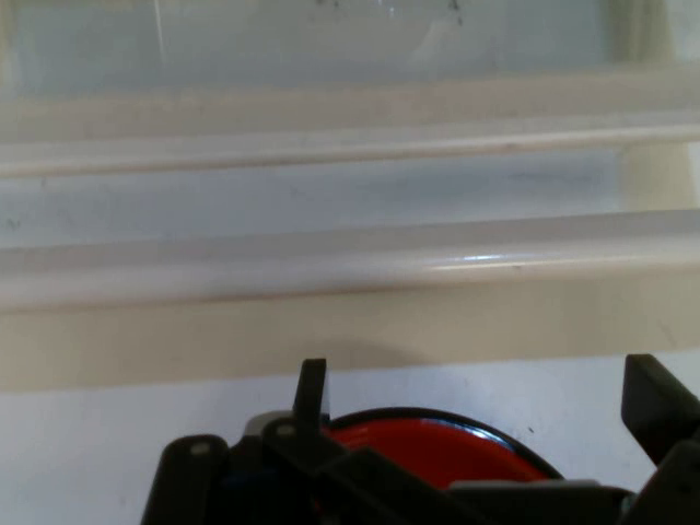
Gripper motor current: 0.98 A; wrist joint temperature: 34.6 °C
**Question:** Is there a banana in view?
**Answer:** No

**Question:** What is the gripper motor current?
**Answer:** 0.98 A

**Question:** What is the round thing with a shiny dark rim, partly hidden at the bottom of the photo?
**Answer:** A bowl or dish

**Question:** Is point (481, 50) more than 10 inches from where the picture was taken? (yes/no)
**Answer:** yes

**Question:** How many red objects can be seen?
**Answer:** One

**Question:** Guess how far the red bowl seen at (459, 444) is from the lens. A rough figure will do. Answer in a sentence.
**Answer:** It's 10 inches away.

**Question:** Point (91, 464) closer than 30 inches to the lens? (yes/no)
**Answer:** yes

